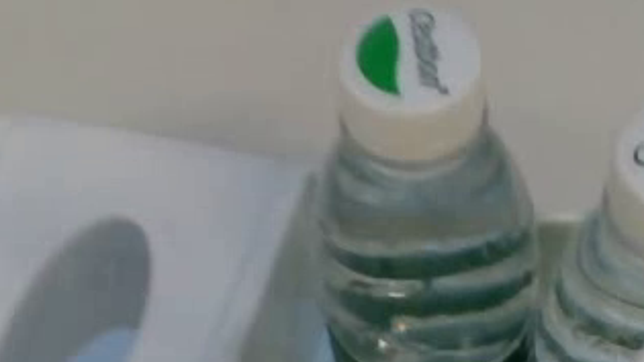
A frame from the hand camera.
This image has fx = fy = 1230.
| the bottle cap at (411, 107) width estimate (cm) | 3.0 |
